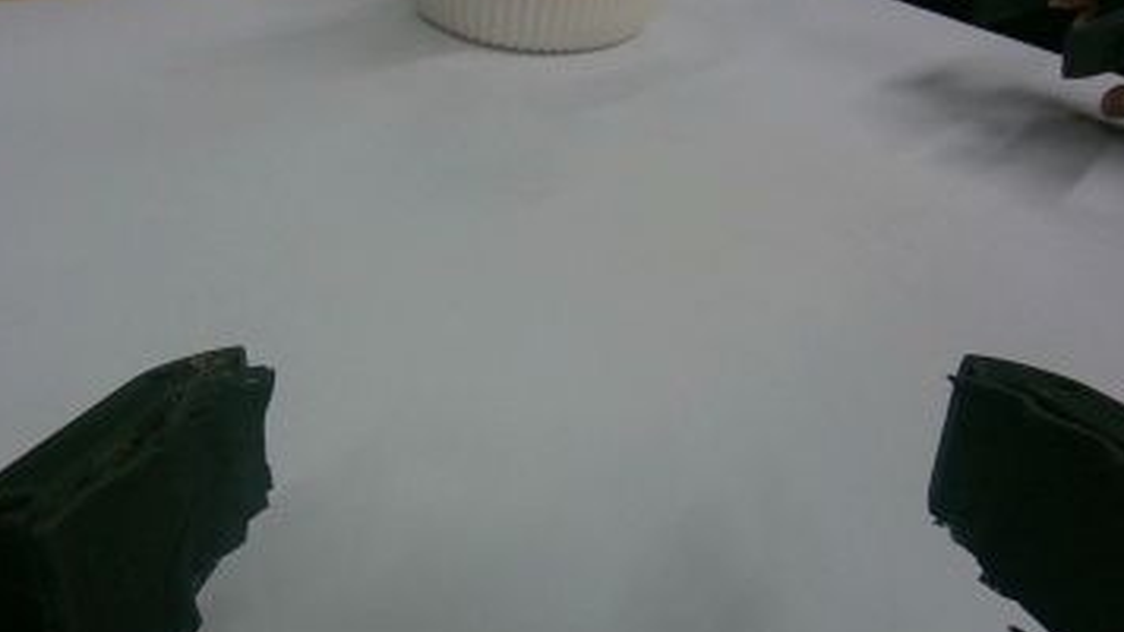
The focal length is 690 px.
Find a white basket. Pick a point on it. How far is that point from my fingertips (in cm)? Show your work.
Where the fingertips would meet: pixel (589, 396), depth ~ 11.4 cm
White basket: pixel (550, 11), depth ~ 35.5 cm
Forward = object depth - fingertip depth = 35.5 - 11.4 = 24.1 cm
Right of the fingertips ~ 0.1 cm
Down from the fingertips ~ -18.5 cm
Straight-line distance = sqrt(forward**2 + right**2 + down**2) = sqrt(24.1**2 + 0.1**2 + (-18.5)**2) = 30.4 cm
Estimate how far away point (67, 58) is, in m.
0.301
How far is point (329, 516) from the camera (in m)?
0.158
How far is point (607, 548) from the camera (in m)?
0.162
